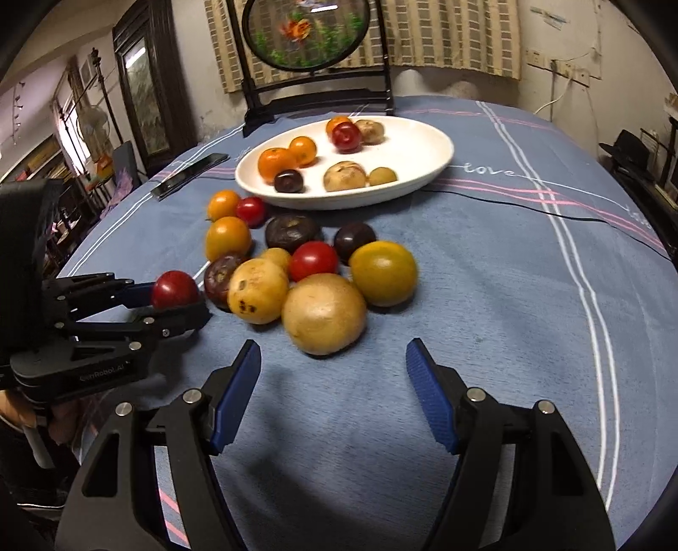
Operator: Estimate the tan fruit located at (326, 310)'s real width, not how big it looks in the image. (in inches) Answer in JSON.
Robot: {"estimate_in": 1.7}
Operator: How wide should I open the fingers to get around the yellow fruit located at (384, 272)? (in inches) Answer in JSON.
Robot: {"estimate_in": 1.4}
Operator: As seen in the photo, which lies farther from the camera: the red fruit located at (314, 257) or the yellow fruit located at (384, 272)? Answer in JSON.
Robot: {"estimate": "red fruit"}
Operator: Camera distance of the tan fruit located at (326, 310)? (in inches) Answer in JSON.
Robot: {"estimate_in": 4.9}
